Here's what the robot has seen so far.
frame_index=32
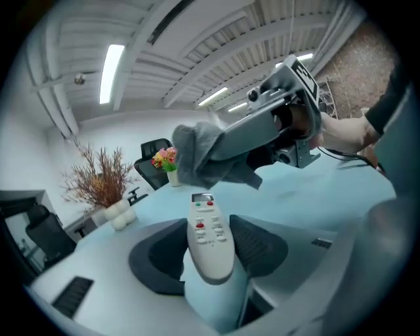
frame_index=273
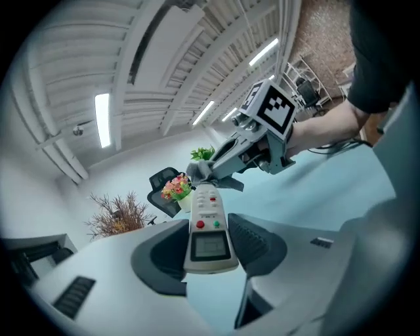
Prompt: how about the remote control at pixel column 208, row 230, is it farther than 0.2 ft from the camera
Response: Yes

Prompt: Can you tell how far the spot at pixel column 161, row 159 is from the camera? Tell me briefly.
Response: Estimated at 11.1 ft.

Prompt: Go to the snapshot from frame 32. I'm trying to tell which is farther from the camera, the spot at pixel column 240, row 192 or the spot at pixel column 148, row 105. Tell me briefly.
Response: the spot at pixel column 148, row 105

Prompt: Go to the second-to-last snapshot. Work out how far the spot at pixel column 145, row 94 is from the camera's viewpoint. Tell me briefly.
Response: Somewhere near 8.0 ft.

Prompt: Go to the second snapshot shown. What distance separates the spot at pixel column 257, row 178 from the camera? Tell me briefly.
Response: It's about 1.1 ft away.

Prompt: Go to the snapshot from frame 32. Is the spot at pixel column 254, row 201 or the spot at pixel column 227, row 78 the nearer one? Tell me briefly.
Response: Closer: the spot at pixel column 254, row 201

